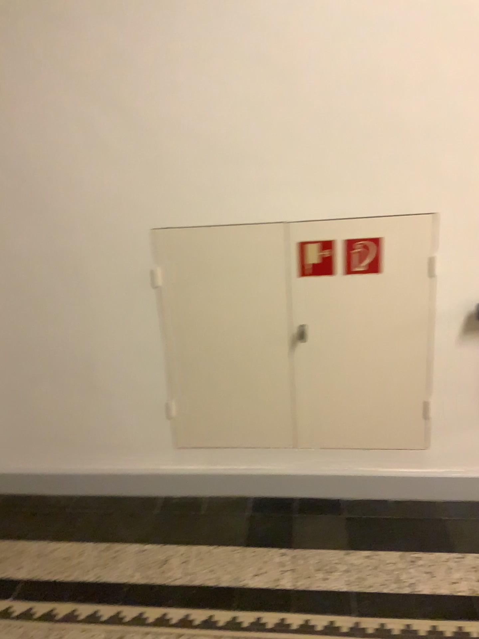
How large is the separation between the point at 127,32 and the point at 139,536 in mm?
1938

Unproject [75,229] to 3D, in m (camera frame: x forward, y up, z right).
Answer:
(2.13, 0.33, -0.65)

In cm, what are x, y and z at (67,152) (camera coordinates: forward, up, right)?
(204, 61, -66)

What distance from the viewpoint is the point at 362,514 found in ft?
7.33

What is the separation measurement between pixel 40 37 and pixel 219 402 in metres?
1.56

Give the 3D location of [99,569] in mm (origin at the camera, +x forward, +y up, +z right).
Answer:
(2027, -975, -527)

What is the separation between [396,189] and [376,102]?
32 cm

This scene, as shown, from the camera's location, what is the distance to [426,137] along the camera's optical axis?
193 cm

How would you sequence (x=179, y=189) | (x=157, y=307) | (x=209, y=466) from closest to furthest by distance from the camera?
1. (x=179, y=189)
2. (x=157, y=307)
3. (x=209, y=466)

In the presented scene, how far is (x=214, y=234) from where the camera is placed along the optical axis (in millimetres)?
2092

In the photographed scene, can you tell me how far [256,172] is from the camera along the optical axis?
2.01 meters

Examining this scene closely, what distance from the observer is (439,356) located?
7.09 ft

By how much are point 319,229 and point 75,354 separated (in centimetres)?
115

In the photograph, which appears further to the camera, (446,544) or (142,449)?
(142,449)

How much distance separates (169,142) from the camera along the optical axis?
6.58ft

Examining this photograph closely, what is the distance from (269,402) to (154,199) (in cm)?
96

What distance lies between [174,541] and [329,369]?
0.93 metres

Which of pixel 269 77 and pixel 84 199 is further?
pixel 84 199

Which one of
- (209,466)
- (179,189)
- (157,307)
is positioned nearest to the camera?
(179,189)

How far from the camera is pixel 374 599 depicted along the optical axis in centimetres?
181

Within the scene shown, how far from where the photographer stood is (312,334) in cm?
217

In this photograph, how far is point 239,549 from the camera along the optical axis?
6.82 ft

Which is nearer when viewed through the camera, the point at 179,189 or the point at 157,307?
the point at 179,189
